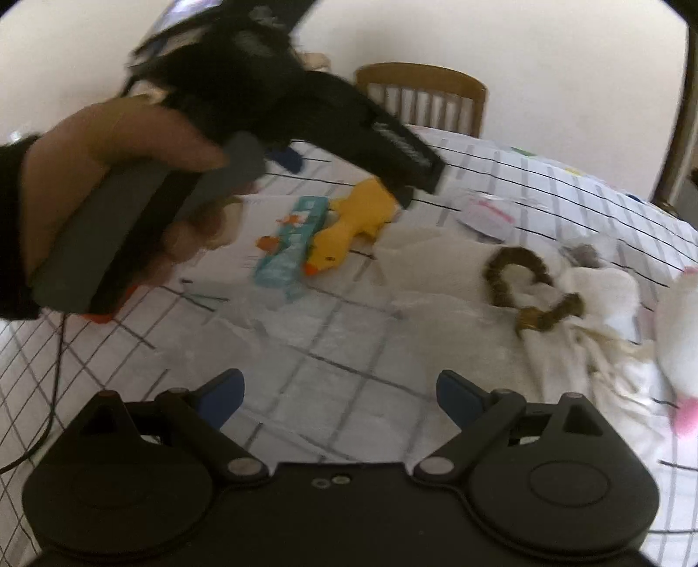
- Does point (404, 274) appear deeper in the image than point (532, 306)? (yes/no)
- yes
- Work out how far point (203, 189) is from the camera's viewpoint. Tell me briefly.
- About 12.4 cm from the camera.
- How far back is point (180, 292) relative to point (112, 153), as seen by the camera? Tell me briefly.
- Roughly 14.7 cm farther from the camera.
- Please estimate how far point (532, 306) lies from point (349, 278). Tell me briefly.
- Around 12.7 cm, point to point.
- How far from point (180, 292) is point (542, 217)? Tell me briefly.
- Just about 34.0 cm.
